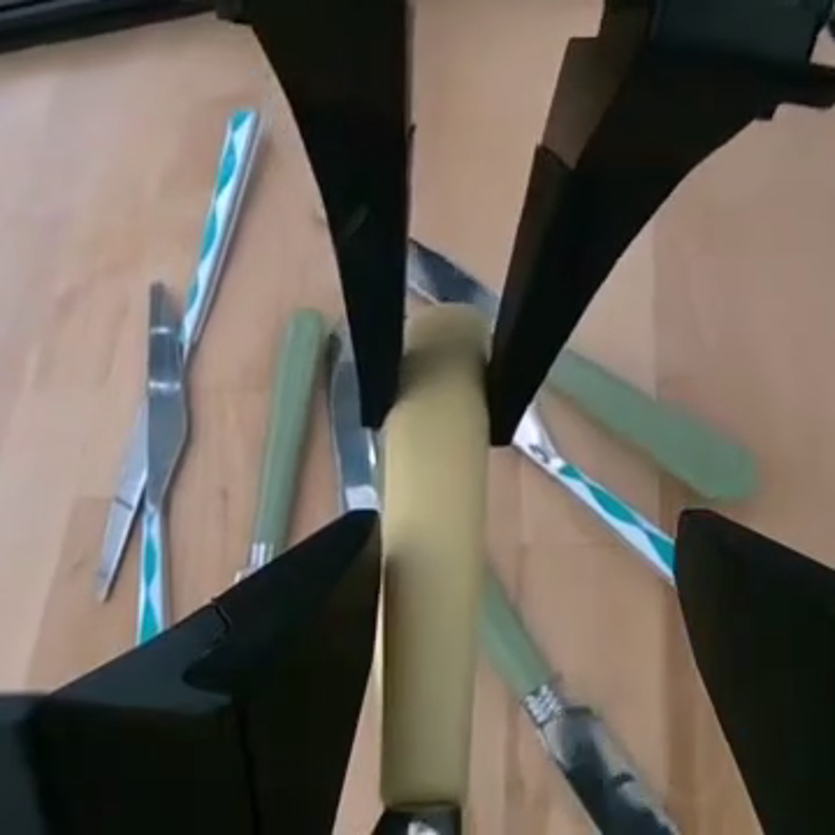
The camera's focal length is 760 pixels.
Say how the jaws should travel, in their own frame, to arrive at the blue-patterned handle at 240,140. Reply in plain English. To get to the blue-patterned handle at 240,140: 11.9 cm to the left, 6.2 cm up and 29.3 cm forward.
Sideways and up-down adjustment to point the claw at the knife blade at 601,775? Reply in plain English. You'd go 3.0 cm to the right and 11.2 cm down.
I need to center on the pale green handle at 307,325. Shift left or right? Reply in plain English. Confirmed: left.
